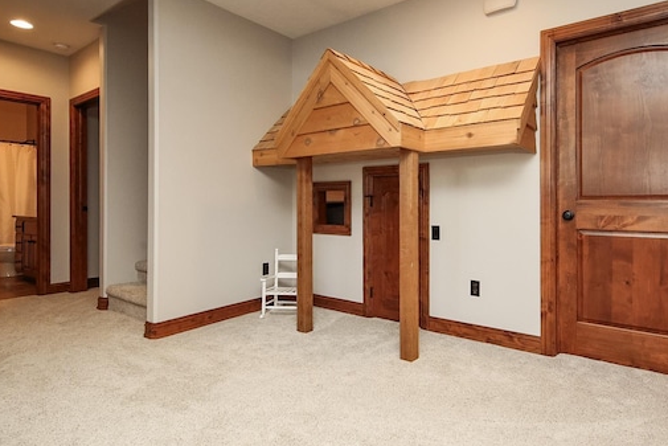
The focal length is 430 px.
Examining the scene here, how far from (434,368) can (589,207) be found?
1.58 metres

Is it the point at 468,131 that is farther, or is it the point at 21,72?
the point at 21,72

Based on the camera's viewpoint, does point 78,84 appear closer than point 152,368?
No

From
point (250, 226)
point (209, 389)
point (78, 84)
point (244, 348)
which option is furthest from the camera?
point (78, 84)

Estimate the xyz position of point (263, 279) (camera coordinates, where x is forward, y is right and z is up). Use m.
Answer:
(4.32, -0.69, -0.56)

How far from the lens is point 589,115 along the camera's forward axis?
291 cm

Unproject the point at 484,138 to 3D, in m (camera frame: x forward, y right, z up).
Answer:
(2.76, 1.01, 0.57)

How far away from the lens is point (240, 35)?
422cm

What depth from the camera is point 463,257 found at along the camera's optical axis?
11.5 feet

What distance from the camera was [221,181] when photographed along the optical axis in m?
4.12

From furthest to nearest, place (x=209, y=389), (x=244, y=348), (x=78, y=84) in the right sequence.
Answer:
(x=78, y=84)
(x=244, y=348)
(x=209, y=389)

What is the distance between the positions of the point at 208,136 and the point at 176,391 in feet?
7.40

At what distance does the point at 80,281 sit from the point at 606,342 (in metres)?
5.74

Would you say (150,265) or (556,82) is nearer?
(556,82)

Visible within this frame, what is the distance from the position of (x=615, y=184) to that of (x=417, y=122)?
56.4 inches

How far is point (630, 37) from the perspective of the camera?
2720 millimetres

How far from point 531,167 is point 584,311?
3.64ft

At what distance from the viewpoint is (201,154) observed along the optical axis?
394 cm

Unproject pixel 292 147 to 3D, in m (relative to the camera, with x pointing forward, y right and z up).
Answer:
(3.51, -0.33, 0.63)

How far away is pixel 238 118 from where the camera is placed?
4241mm

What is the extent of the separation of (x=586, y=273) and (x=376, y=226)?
1.84 metres

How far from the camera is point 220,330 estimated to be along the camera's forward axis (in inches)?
152

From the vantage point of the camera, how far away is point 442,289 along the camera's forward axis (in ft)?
12.0
